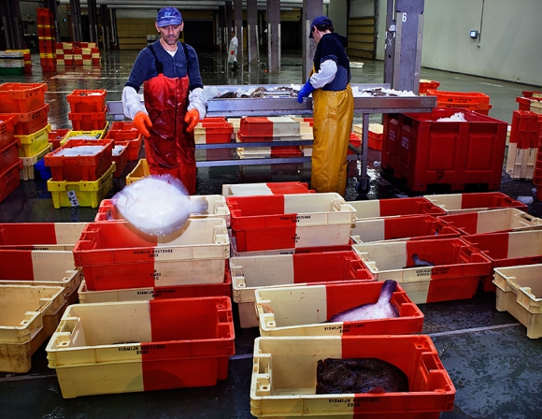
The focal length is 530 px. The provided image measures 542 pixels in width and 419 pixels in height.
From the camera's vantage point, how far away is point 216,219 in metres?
3.73

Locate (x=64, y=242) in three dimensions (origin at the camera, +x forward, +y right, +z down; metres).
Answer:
(4.22, -1.64, 0.26)

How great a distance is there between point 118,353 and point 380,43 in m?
26.8

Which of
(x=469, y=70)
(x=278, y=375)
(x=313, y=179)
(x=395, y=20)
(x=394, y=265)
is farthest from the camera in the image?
(x=469, y=70)

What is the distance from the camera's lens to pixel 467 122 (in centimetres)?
602

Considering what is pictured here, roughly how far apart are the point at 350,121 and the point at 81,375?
3.73m

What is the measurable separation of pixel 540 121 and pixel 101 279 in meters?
5.65

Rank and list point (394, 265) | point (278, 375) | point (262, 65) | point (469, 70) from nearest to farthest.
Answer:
1. point (278, 375)
2. point (394, 265)
3. point (469, 70)
4. point (262, 65)

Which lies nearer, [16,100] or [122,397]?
[122,397]

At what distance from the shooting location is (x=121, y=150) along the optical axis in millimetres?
7059

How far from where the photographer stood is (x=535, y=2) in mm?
15169

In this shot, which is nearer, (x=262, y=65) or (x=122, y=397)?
(x=122, y=397)

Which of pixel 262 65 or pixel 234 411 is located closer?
pixel 234 411

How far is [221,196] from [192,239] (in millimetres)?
639

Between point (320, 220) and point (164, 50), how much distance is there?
1828 mm

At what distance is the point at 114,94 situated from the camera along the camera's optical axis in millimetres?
14141

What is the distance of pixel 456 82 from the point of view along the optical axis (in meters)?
17.1

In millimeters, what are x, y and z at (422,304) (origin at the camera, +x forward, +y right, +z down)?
(3812, 1091, 681)

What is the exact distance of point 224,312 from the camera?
9.74 ft

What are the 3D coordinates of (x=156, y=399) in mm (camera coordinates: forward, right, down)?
(2810, -607, 1008)

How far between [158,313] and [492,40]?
1767 centimetres

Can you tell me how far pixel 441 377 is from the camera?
239 centimetres

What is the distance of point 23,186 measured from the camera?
6.71 m
